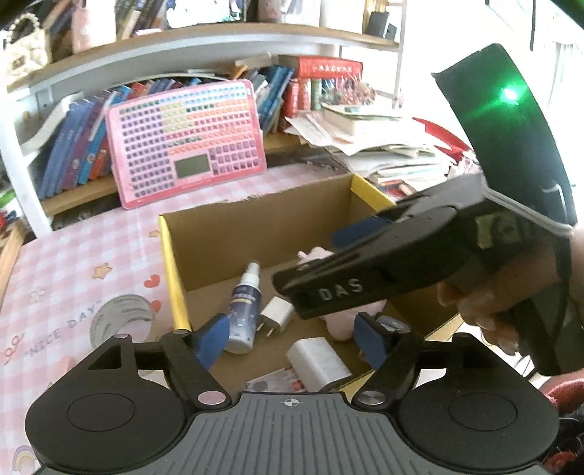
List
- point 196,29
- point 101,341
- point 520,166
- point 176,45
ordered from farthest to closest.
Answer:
1. point 176,45
2. point 196,29
3. point 101,341
4. point 520,166

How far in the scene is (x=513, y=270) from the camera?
0.298ft

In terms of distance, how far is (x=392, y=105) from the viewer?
0.66 m

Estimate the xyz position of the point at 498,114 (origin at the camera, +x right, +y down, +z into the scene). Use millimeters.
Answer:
(68, -46, 63)

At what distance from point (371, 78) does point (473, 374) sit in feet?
2.90

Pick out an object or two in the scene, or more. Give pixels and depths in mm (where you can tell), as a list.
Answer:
- tape roll (120, 316): 273 mm
- larger white charger block (318, 360)
- small white plug adapter (276, 315): 279 mm
- pink soft toy (341, 325): 260 mm
- blue spray bottle (244, 307): 277 mm

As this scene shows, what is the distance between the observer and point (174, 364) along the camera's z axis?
7.4 centimetres

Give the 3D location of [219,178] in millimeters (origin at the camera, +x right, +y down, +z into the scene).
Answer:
(-152, -152, 537)

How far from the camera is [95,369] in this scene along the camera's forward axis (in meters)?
0.07

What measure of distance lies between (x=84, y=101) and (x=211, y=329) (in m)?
0.59

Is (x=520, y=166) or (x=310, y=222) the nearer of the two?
(x=520, y=166)

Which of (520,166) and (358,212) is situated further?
(358,212)

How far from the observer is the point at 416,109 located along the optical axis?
103.2 centimetres

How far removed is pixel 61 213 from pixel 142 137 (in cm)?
28.2

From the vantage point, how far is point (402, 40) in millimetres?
519

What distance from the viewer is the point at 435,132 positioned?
2.768 feet

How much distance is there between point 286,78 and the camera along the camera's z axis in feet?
1.85

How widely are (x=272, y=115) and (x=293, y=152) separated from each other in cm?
11.1
